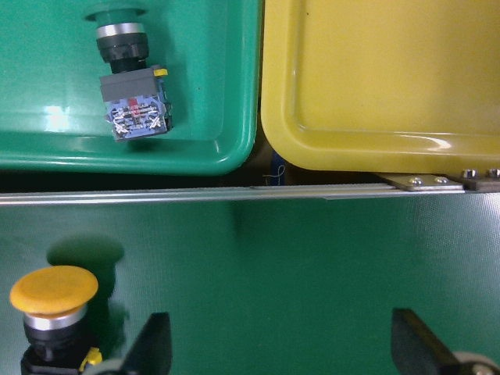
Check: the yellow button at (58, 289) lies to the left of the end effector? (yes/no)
Yes

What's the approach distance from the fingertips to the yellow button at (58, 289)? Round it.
~2 cm

